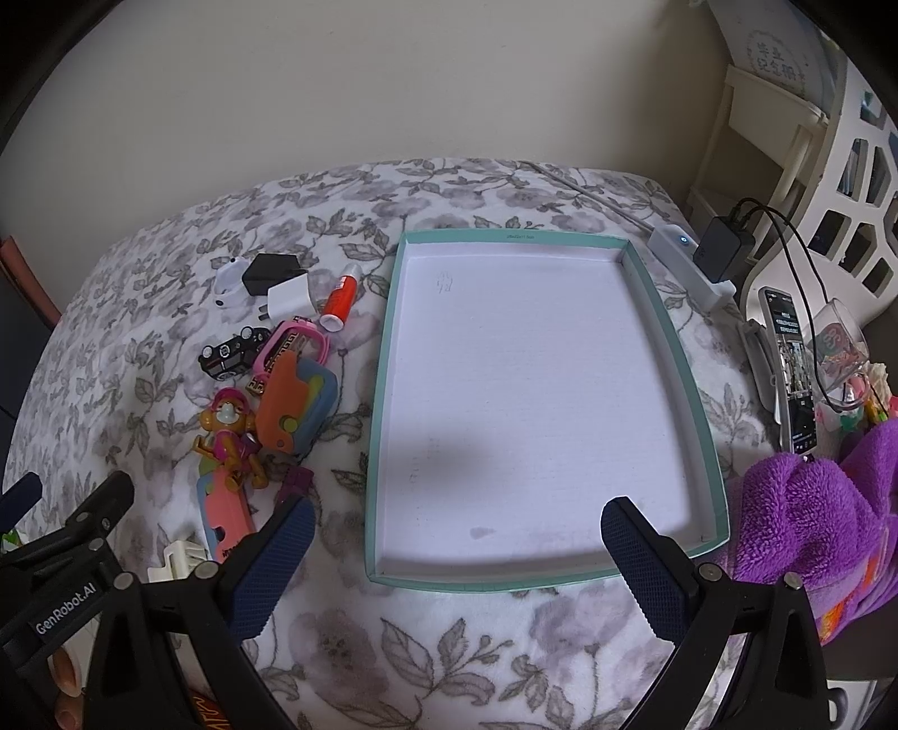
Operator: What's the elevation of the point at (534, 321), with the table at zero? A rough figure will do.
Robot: ~0 cm
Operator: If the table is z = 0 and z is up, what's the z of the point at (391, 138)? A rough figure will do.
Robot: ~4 cm
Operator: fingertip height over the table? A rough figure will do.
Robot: ~9 cm
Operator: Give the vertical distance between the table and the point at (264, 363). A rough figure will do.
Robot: ~3 cm
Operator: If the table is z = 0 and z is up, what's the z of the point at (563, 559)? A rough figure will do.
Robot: ~0 cm
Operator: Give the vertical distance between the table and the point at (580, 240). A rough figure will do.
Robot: ~2 cm
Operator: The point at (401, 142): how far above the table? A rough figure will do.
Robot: ~3 cm
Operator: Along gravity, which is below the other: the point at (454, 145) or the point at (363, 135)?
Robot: the point at (454, 145)
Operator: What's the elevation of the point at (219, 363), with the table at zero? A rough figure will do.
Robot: ~2 cm
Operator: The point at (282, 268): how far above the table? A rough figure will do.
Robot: ~2 cm
